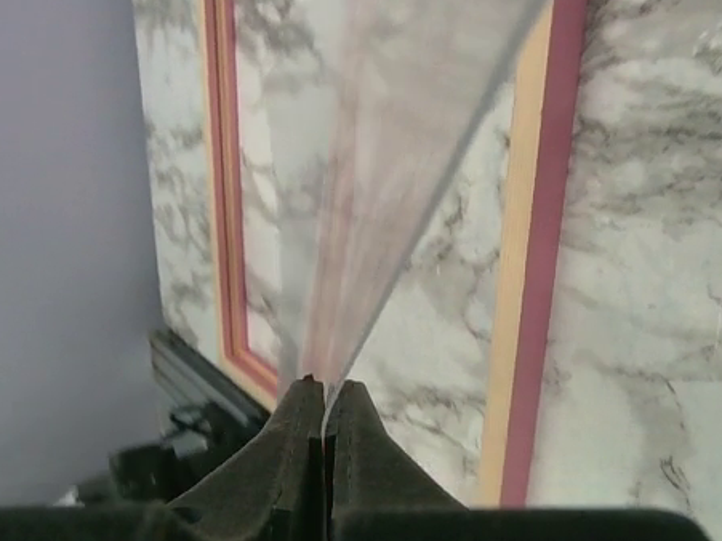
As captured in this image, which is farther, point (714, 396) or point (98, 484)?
point (98, 484)

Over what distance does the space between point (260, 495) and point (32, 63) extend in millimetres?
725

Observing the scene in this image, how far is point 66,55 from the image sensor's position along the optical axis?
68.9cm

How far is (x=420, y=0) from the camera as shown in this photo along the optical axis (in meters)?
0.321

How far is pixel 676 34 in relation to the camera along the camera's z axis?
0.218m

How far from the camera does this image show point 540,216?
0.259 metres

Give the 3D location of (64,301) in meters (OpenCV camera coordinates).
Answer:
(-0.351, 0.037, 0.738)

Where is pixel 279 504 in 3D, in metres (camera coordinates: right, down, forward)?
(-0.010, 0.028, 0.074)

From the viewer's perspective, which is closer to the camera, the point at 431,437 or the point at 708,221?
the point at 708,221

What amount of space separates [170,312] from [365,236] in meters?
0.415

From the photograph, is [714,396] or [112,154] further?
[112,154]

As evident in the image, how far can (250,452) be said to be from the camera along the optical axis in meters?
0.096

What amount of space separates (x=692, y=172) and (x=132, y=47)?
666 mm

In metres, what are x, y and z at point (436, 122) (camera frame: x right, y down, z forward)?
(0.038, -0.075, 0.327)

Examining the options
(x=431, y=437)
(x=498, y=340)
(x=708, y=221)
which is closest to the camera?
(x=708, y=221)

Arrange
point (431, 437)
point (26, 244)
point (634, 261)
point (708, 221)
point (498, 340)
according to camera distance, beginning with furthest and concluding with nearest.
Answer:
1. point (26, 244)
2. point (431, 437)
3. point (498, 340)
4. point (634, 261)
5. point (708, 221)

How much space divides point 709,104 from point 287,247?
0.313 m

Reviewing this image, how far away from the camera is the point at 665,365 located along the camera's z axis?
23.8cm

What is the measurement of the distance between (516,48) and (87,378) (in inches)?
26.90

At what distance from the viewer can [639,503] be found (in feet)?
0.837

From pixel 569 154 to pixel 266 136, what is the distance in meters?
0.269

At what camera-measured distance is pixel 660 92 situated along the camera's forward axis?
225 mm

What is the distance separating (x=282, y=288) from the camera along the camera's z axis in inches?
19.29
